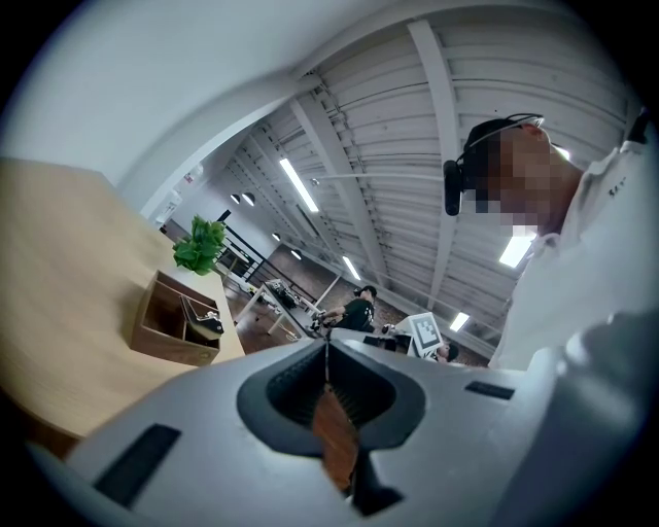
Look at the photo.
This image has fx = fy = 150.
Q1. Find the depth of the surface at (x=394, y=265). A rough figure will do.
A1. That's 154 inches.

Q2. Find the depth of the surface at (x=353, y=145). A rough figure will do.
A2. That's 79 inches.

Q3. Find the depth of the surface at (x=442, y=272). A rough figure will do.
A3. That's 102 inches.

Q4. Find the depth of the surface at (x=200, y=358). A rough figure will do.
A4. That's 11 inches.

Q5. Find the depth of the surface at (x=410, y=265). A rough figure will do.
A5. That's 138 inches.

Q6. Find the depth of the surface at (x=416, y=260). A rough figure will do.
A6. That's 127 inches.

